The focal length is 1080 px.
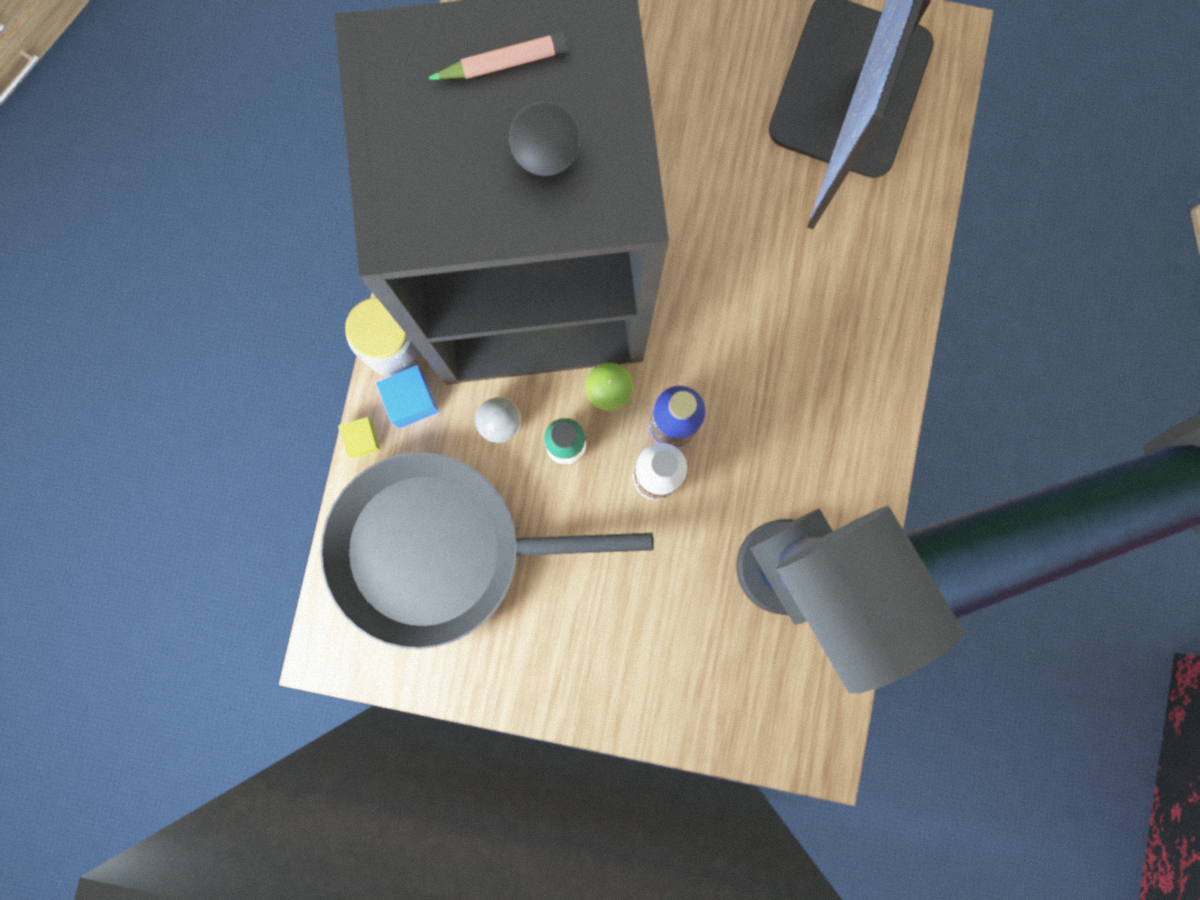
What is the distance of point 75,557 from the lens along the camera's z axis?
6.833 ft

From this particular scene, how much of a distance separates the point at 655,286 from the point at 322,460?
1.251m

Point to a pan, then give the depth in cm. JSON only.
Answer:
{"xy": [430, 550], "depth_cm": 135.3}

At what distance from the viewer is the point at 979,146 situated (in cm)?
218.0

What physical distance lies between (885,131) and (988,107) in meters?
0.926

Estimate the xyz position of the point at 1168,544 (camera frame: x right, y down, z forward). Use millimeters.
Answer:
(1102, 183, 2090)

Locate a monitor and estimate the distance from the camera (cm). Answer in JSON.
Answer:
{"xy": [835, 80], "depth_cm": 141.9}

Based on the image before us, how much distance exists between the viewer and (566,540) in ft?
4.279

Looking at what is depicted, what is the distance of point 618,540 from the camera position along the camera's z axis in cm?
129.1

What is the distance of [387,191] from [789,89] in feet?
2.389

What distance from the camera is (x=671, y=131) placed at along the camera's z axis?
4.661 ft

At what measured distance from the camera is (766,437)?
1.375 meters

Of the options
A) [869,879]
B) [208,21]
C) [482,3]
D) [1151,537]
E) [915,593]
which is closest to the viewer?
[915,593]

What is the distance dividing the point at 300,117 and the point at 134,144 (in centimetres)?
33.8

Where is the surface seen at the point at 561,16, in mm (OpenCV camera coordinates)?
(-32, -363, 903)

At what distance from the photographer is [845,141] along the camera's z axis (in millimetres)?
1148

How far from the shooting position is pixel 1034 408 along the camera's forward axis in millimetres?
2120

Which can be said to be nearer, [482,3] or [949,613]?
[949,613]
